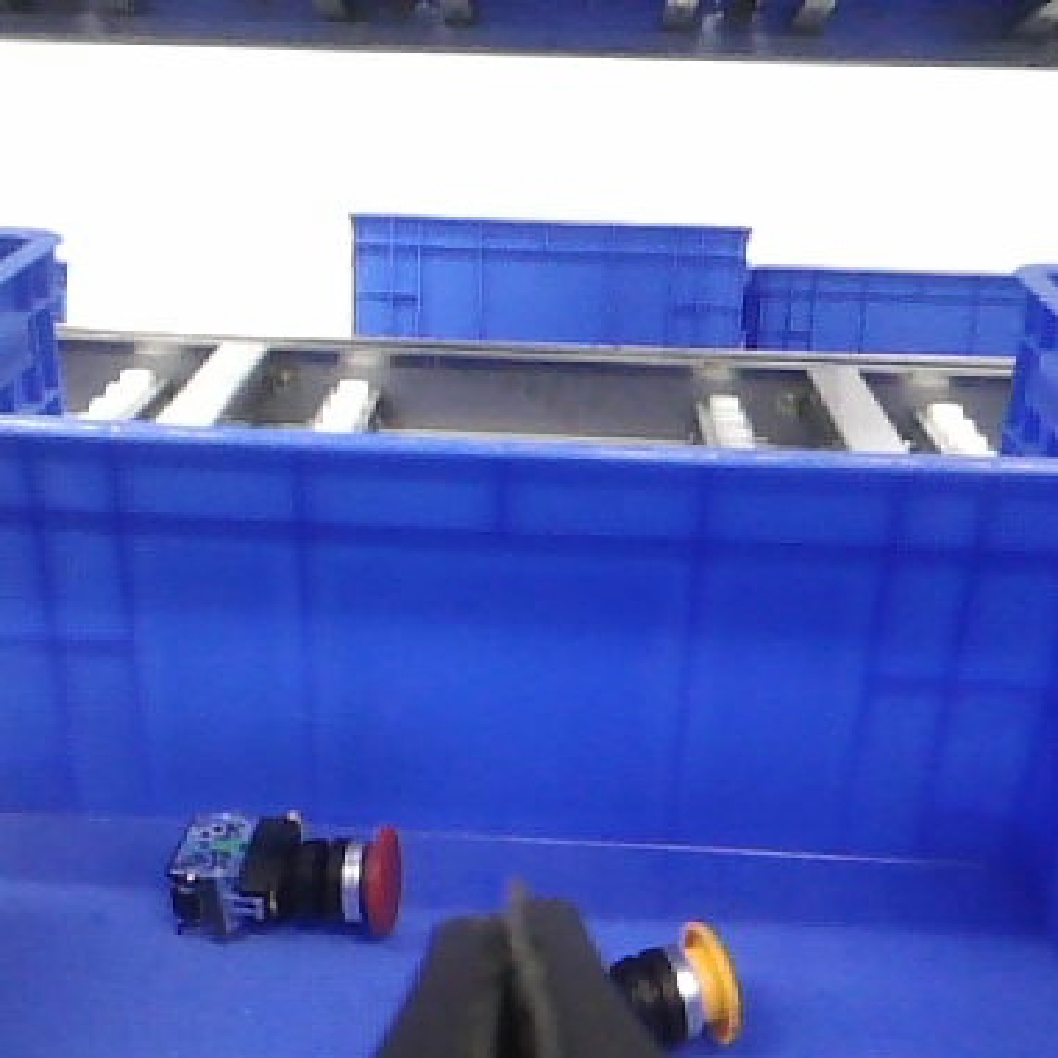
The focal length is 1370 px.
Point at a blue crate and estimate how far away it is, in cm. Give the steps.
Pixel: (430, 277)
Edge pixels: (355, 275), (742, 289)
Size in pixels = √((742 - 355)² + (289 - 275)²) = 387 px
Physical size ≈ 41.8 cm
Depth = focal length · physical size / size in pixels = 1370 · 41.8 / 387 = 148.0 cm
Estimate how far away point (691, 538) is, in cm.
47.1
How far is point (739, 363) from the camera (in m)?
1.13
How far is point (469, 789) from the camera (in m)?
0.52
